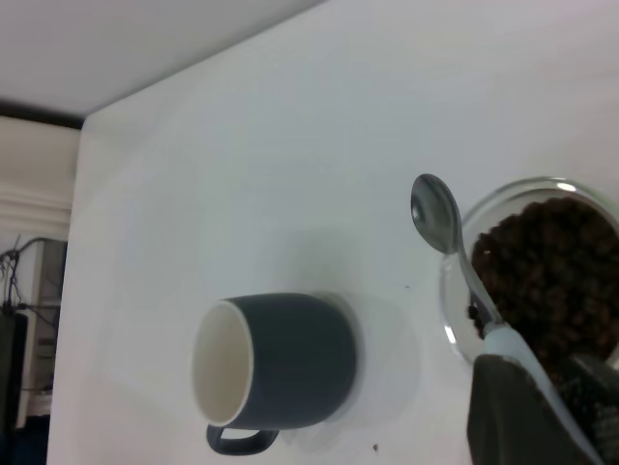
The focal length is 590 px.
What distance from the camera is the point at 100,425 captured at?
0.734 meters

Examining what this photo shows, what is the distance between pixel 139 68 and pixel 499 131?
483mm

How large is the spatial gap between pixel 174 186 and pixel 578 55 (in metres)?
0.445

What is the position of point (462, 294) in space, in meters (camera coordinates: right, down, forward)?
(0.090, 0.032, 0.334)

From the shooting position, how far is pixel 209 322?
1.302 ft

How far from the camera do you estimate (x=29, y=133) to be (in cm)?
89.3

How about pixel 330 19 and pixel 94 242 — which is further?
pixel 94 242

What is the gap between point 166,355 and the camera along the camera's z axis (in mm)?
617

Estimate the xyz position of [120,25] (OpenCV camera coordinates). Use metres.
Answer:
(-0.183, -0.211, 0.590)

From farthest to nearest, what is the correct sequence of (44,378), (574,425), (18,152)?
(44,378), (18,152), (574,425)

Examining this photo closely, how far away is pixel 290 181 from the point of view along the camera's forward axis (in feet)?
1.582

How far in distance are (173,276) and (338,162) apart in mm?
267

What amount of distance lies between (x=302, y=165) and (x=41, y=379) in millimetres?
1061

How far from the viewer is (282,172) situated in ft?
1.614

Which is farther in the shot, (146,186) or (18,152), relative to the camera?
(18,152)

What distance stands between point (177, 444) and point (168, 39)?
40.5 centimetres

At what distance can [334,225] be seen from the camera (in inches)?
17.08

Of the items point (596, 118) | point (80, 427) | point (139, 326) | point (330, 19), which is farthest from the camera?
point (80, 427)

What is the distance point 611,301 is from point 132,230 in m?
0.601

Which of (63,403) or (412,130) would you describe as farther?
(63,403)

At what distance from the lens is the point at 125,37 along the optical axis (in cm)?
61.4

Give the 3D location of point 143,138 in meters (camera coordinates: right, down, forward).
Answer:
(-0.197, -0.122, 0.726)

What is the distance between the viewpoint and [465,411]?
330 mm
